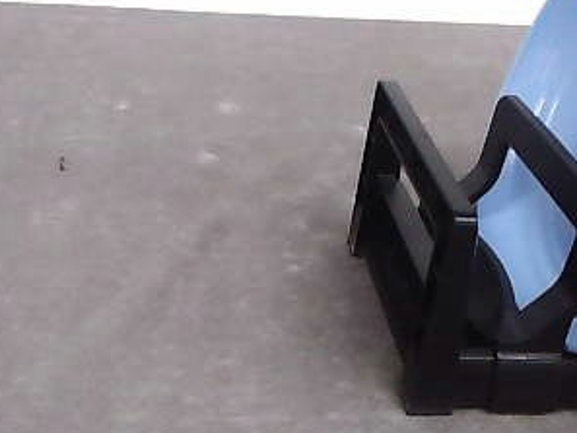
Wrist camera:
In terms of distance to the camera, between the rack at (438, 307) and the surface at (556, 235) the larger belongs to the surface at (556, 235).
From the lens, the surface at (24, 311) is about 33.8 cm away.
The offset in depth of the surface at (331, 103) relative to the surface at (261, 404) is 25.9 cm.
The surface at (220, 10) has a depth from the camera of 71.3 cm.
